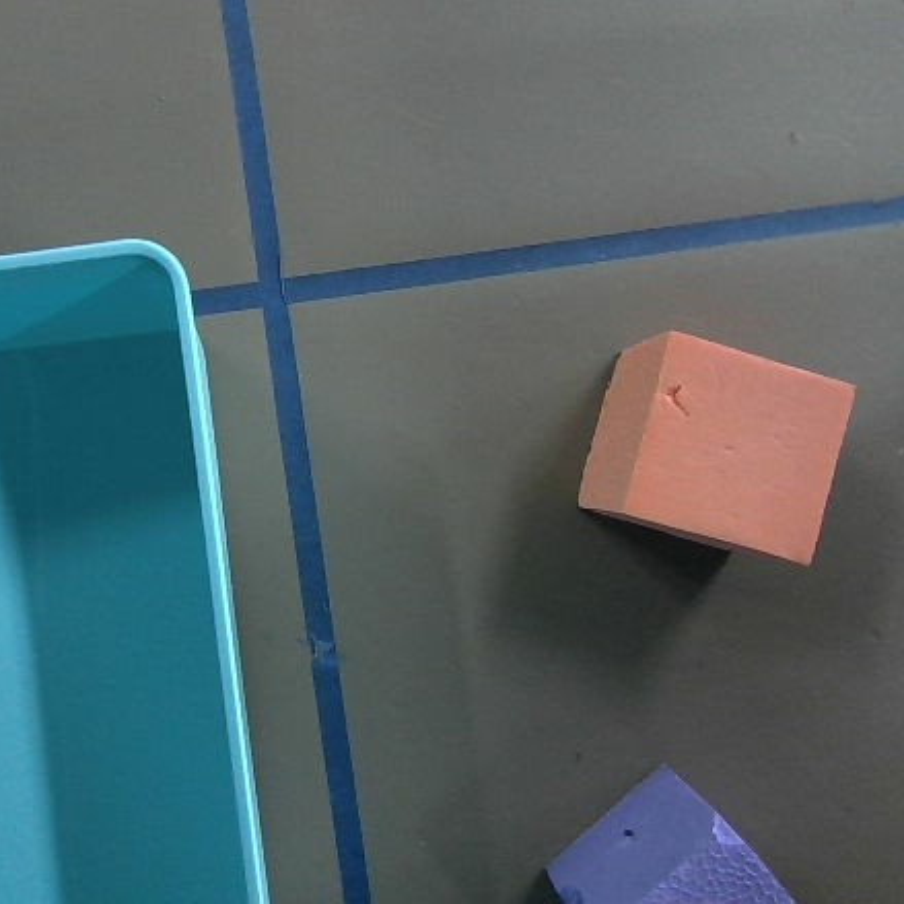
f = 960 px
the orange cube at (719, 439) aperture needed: 3.1 in
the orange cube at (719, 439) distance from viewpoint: 12.0 in
